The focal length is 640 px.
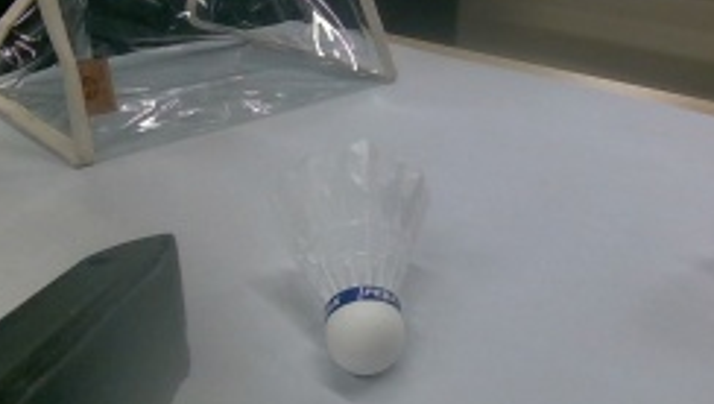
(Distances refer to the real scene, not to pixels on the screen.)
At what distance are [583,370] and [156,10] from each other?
0.342 meters

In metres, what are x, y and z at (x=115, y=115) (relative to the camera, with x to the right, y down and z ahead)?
(-0.142, -0.051, 0.400)

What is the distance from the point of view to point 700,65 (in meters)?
1.430

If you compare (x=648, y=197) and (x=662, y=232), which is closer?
(x=662, y=232)

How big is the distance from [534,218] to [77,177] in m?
0.248

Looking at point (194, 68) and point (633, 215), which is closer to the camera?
point (633, 215)

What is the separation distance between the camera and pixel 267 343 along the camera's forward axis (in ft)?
0.747

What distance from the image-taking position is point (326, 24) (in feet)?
1.633

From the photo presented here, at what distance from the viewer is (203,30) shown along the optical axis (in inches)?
17.36

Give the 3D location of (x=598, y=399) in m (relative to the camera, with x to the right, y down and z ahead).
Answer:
(0.076, 0.062, 0.191)

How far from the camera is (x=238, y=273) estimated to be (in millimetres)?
271

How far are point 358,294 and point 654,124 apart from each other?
296 millimetres

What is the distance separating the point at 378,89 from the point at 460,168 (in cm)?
16.5

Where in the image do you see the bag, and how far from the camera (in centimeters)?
[185,24], 43.3 centimeters

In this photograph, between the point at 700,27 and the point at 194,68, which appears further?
the point at 700,27

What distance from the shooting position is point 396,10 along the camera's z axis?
1147 mm

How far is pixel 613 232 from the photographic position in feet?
0.931

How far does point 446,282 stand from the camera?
0.839 feet
